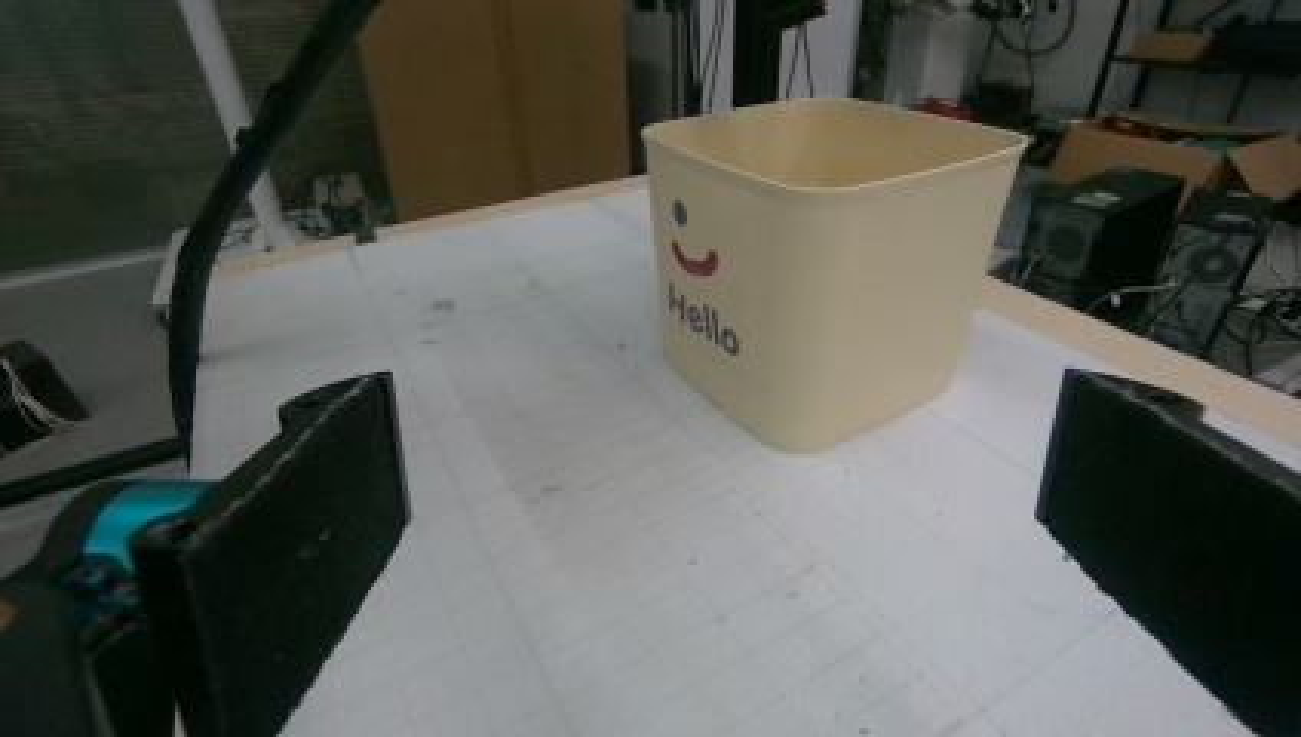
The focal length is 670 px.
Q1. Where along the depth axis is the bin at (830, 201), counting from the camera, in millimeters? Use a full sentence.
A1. From the lens, the bin at (830, 201) is about 273 mm away.

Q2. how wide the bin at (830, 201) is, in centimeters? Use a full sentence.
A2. The true width of the bin at (830, 201) is 17.5 cm.

